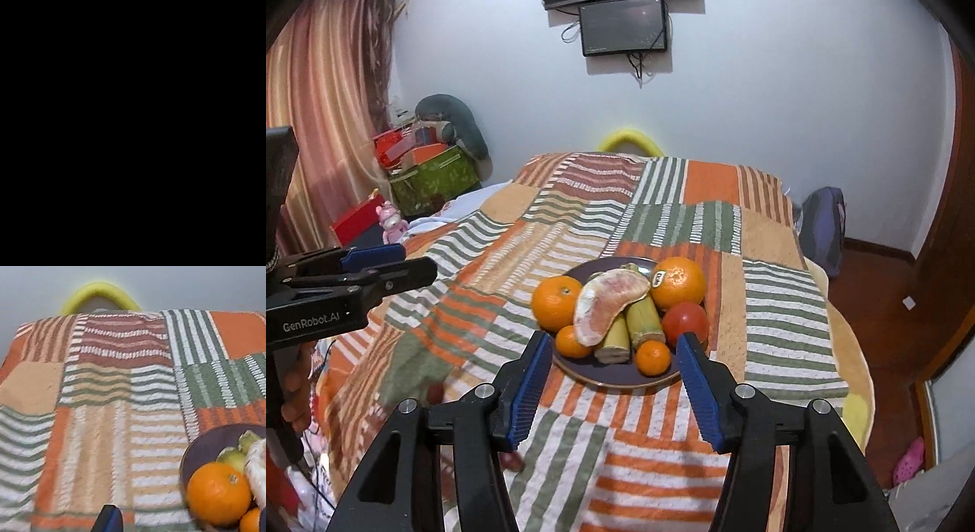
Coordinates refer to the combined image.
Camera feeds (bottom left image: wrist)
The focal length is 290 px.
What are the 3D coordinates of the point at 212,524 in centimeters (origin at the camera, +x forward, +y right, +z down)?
(24.3, 7.1, 11.5)

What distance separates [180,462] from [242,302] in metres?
1.25

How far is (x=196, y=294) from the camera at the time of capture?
131.5 centimetres

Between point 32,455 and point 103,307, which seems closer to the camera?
point 32,455

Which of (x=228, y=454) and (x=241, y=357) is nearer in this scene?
(x=228, y=454)

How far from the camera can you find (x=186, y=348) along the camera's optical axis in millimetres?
561

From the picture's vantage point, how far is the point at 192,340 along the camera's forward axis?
578 mm

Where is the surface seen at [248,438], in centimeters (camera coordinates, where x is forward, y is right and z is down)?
(31.7, 13.4, 4.4)

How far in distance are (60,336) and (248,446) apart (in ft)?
1.35

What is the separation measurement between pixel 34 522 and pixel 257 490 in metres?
0.23

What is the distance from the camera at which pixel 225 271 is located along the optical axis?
4.095ft

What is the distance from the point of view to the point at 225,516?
0.775 feet

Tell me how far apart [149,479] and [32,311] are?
1219 mm

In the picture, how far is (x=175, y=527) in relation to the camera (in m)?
0.27

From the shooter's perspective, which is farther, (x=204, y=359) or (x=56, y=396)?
(x=204, y=359)

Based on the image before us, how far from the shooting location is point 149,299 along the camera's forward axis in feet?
4.34

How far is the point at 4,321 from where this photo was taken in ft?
4.28
